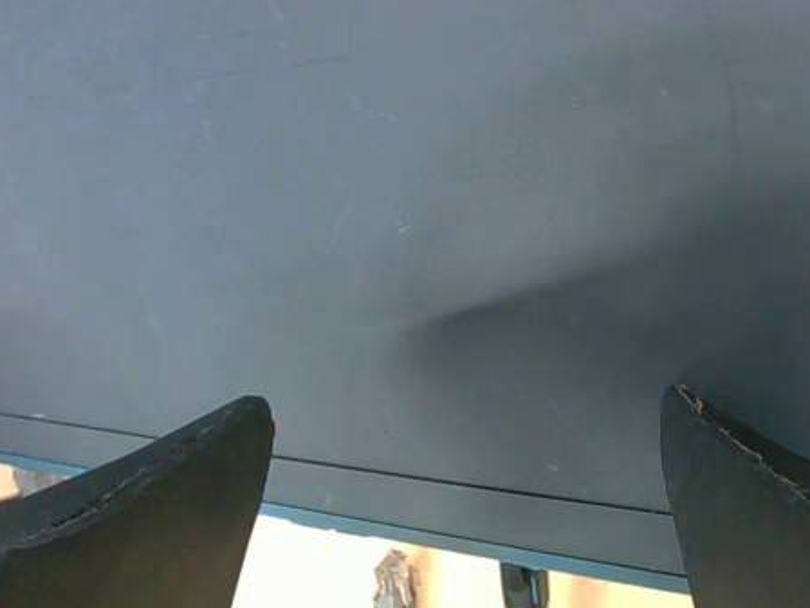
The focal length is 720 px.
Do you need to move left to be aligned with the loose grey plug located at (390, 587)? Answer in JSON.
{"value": true}

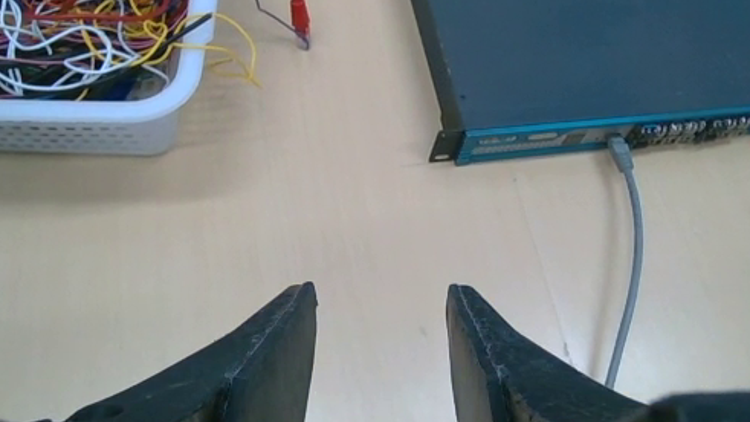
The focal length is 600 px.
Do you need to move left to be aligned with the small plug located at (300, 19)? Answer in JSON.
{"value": true}

